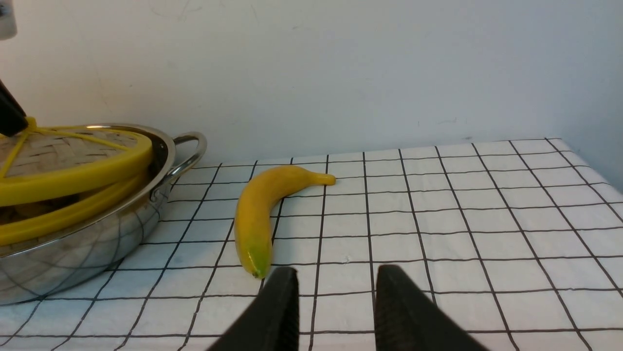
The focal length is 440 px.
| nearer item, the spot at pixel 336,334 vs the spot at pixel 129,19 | spot at pixel 336,334 |
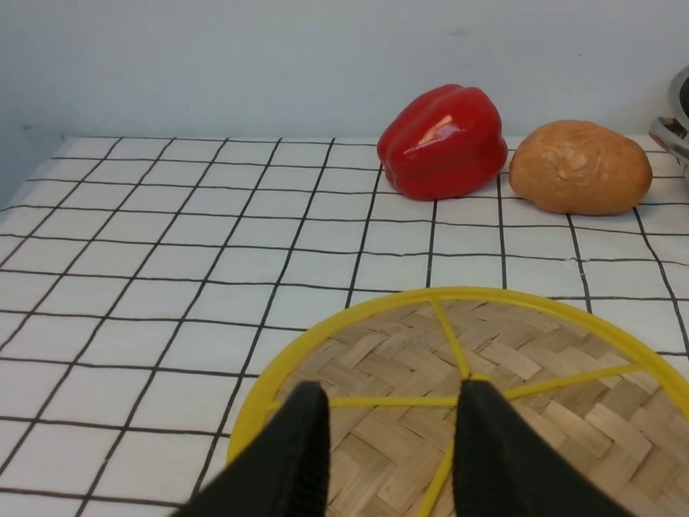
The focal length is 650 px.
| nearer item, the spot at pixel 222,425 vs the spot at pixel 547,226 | spot at pixel 222,425 |
